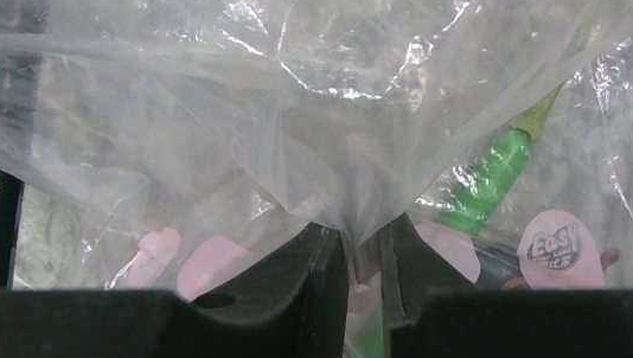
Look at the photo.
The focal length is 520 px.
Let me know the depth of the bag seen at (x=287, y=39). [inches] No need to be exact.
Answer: 7 inches
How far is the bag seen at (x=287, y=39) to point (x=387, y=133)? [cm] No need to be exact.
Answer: 5 centimeters
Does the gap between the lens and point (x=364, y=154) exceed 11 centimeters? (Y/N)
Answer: Y
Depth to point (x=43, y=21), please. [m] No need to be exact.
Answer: 0.19 meters
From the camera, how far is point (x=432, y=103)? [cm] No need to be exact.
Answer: 17 centimeters
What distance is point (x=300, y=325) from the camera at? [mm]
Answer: 69 millimeters
